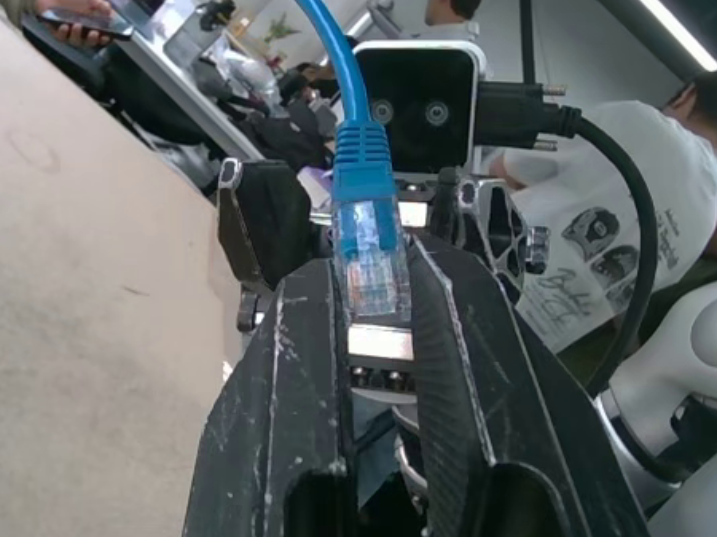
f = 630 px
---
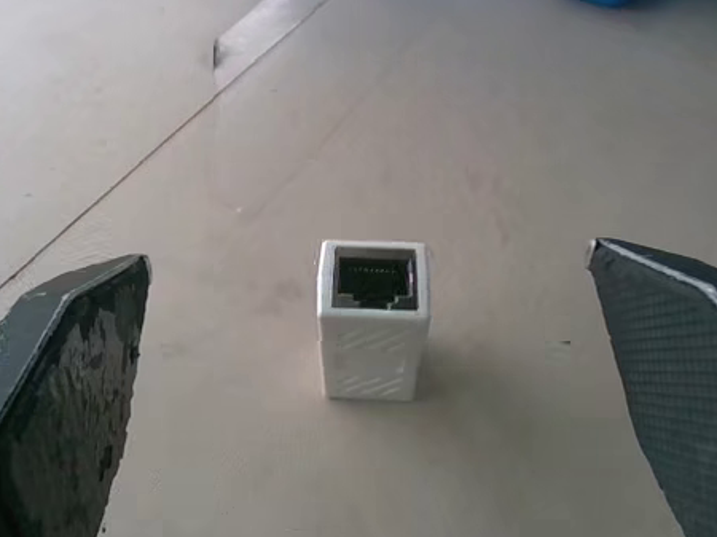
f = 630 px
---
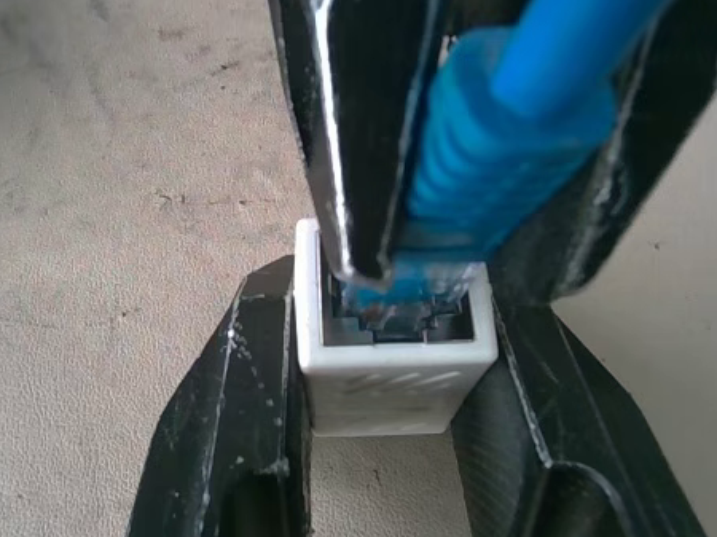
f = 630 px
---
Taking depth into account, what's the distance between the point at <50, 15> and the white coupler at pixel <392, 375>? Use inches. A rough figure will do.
My estimate is 5 in.
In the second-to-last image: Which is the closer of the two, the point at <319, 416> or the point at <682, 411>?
Closer: the point at <682, 411>
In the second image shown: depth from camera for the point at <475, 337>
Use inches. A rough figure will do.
That's 6 in.
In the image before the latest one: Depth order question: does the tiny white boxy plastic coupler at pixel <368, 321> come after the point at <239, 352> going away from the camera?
no
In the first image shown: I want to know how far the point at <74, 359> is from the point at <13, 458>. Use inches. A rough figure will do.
Close to 3 in.
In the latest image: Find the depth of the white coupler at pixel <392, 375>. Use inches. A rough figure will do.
About 3 in from the camera.
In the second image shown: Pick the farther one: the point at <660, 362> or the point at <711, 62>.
Probably the point at <711, 62>.
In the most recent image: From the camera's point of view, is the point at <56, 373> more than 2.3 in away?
yes
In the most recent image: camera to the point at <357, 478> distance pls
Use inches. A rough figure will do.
About 3 in from the camera.
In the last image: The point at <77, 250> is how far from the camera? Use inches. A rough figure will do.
Approximately 4 in.
